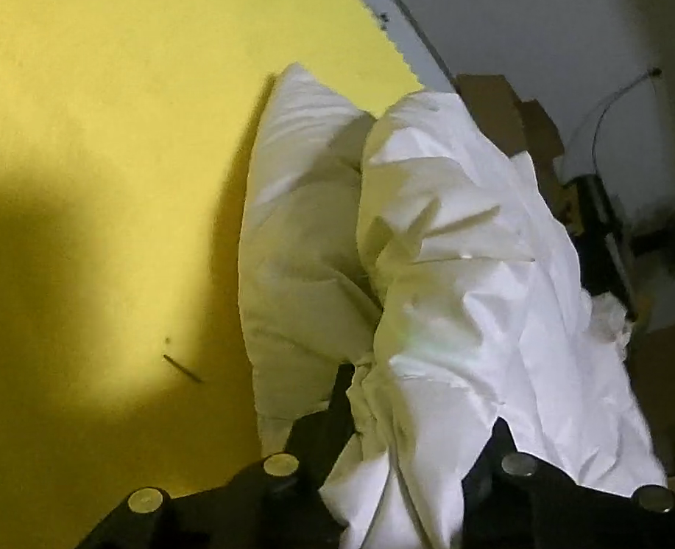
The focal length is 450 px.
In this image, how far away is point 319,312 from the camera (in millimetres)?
134

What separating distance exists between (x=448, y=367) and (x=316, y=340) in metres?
0.048

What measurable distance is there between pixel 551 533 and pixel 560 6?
1.805 meters

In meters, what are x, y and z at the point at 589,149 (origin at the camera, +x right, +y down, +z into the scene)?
(1.082, -0.542, 1.693)

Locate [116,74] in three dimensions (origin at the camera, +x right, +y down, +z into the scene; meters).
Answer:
(-0.084, -0.072, 0.142)

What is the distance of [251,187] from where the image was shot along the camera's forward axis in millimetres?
165

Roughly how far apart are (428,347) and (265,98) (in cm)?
15.6

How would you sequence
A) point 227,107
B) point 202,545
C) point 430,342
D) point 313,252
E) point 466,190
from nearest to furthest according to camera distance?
point 202,545 → point 430,342 → point 466,190 → point 313,252 → point 227,107

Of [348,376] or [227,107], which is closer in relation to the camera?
[348,376]

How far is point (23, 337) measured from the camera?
10.0 centimetres

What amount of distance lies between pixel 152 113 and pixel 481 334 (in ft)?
0.448

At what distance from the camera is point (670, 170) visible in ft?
5.241

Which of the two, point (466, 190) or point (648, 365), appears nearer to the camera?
point (466, 190)

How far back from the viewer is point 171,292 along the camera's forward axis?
141 millimetres

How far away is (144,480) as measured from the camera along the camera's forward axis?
4.47 inches

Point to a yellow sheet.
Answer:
(40,23)

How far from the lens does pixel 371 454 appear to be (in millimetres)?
85

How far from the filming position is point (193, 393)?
136 millimetres
